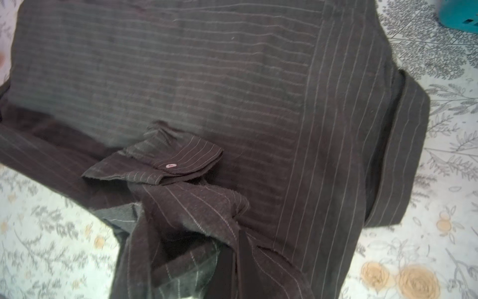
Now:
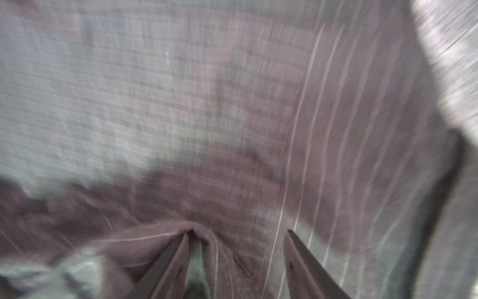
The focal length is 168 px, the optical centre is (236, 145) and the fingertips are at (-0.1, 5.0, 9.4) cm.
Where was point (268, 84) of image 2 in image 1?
[292, 53]
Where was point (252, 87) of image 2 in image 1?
[283, 55]
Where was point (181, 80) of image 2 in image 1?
[240, 52]
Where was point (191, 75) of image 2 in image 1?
[246, 49]
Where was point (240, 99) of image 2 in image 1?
[276, 62]
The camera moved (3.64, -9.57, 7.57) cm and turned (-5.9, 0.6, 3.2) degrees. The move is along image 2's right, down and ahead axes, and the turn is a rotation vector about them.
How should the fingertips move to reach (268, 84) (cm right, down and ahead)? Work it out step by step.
In image 1: (292, 53)
Lens distortion: small, but non-square pixels can throw off triangulation
Depth ≈ 10.9 cm
Right of the camera ≈ 2.1 cm
Down from the camera ≈ -3.7 cm
From the fingertips = (right, down, depth) − fingertips = (2.1, -3.7, 10.9) − (-0.1, 5.0, 9.4) = (2.2, -8.7, 1.5) cm
Would the fingertips close on that exact spot? no
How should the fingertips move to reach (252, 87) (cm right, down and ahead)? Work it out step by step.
In image 1: (283, 55)
Lens distortion: small, but non-square pixels can throw off triangulation
Depth ≈ 11.0 cm
Right of the camera ≈ 1.1 cm
Down from the camera ≈ -3.6 cm
From the fingertips = (right, down, depth) − fingertips = (1.1, -3.6, 11.0) − (-0.1, 5.0, 9.4) = (1.2, -8.6, 1.6) cm
Would the fingertips close on that exact spot? no
